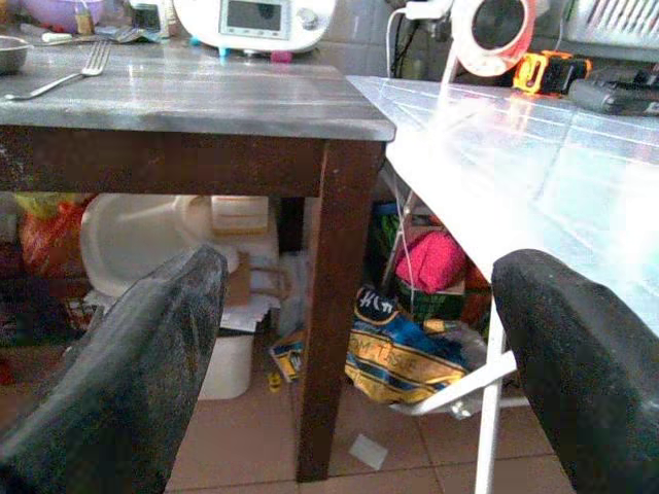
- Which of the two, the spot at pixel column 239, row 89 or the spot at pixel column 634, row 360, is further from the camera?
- the spot at pixel column 239, row 89
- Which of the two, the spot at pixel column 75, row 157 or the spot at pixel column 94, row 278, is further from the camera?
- the spot at pixel column 94, row 278
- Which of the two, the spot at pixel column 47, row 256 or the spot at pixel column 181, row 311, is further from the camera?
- the spot at pixel column 47, row 256
